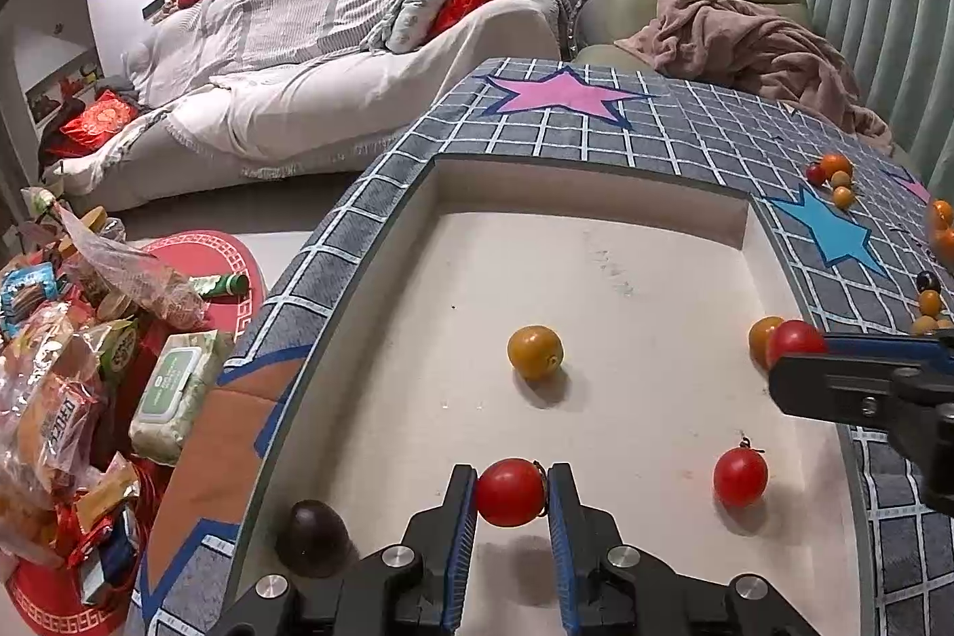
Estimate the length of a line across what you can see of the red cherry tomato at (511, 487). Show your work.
True size ~ 2.0 cm
Opposite edges: (511, 457), (511, 527)
Apparent size = 527 - 457 = 70 px
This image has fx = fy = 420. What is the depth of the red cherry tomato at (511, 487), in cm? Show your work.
Distance from the camera = focal length * true size / apparent size = 420 * 2.0 / 70 = 12.0 cm
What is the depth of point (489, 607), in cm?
12.2
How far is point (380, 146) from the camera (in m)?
0.957
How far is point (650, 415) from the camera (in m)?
0.165
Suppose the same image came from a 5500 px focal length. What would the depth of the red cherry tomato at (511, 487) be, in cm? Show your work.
Distance from the camera = focal length * true size / apparent size = 5500 * 2.0 / 70 = 157.1 cm
